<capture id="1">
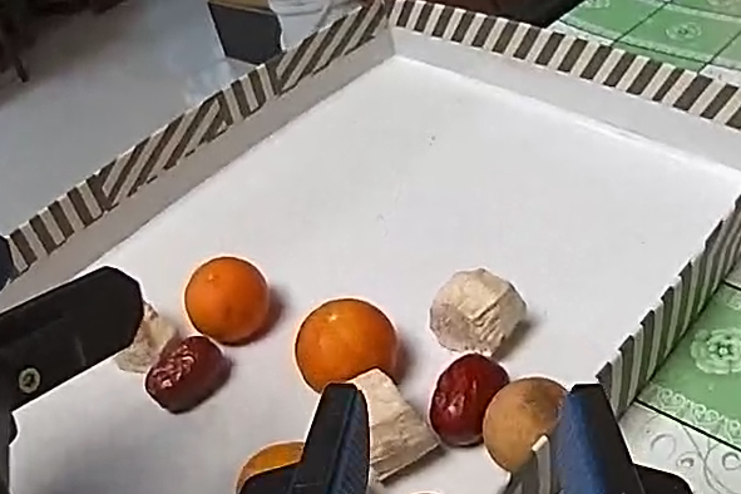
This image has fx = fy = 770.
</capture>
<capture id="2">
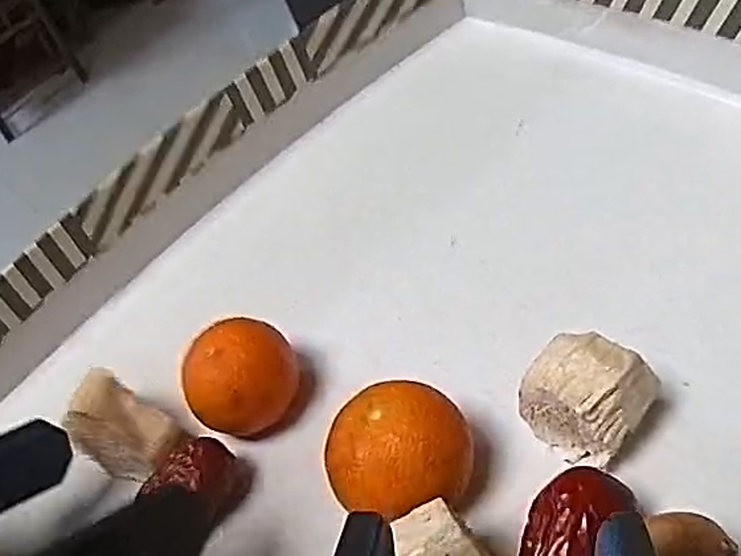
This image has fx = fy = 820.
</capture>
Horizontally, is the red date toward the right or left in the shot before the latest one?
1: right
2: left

2: left

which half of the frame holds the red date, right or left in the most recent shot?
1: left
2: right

2: right

